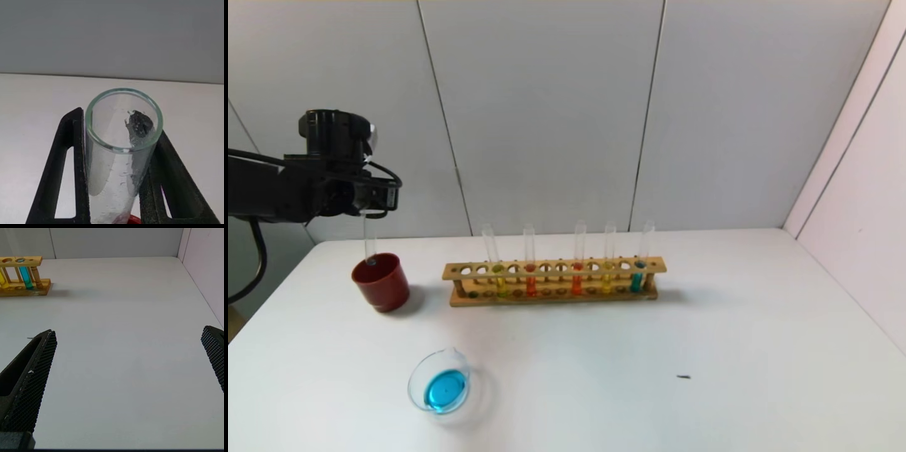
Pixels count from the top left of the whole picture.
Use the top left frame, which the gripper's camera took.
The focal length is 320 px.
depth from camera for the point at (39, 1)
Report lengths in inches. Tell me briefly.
The distance between the lens and the point at (39, 1) is 10.4 in.

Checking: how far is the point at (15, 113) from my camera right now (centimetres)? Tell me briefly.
From where the picture was taken, the point at (15, 113) is about 39.2 cm away.

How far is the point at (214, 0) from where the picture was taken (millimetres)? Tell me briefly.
Looking through the camera, the point at (214, 0) is about 237 mm away.

